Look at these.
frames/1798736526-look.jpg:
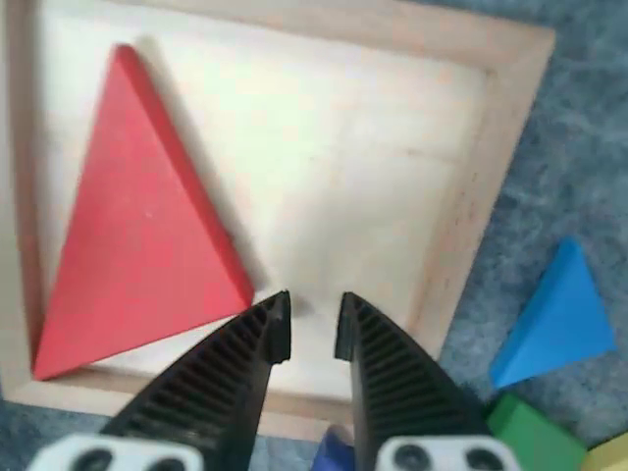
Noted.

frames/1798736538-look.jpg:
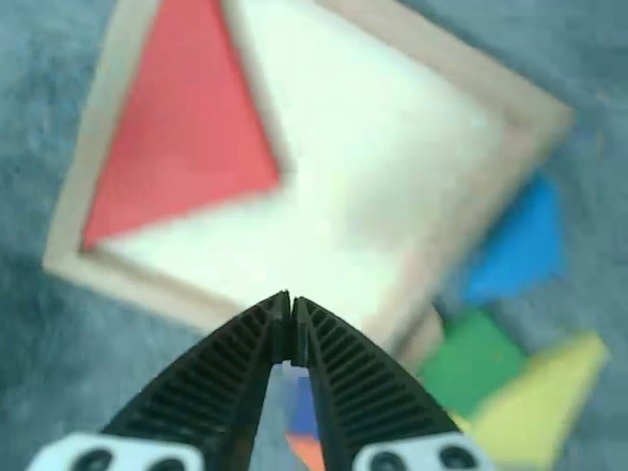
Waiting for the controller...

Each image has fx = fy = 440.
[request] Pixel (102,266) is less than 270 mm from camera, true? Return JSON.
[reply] {"answer": true}
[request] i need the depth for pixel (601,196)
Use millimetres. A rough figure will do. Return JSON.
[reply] {"answer_mm": 154}
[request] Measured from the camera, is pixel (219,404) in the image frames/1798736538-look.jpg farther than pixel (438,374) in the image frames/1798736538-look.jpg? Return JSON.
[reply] {"answer": false}
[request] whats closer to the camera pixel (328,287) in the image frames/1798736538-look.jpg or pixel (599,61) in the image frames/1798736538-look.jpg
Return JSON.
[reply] {"answer": "pixel (599,61) in the image frames/1798736538-look.jpg"}
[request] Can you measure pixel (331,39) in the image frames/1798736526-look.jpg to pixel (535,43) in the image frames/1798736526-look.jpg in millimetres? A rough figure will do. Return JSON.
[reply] {"answer_mm": 45}
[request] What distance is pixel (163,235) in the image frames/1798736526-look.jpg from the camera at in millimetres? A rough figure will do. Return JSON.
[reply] {"answer_mm": 115}
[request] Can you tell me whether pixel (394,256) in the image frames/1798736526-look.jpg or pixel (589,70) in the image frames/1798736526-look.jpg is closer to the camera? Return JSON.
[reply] {"answer": "pixel (589,70) in the image frames/1798736526-look.jpg"}
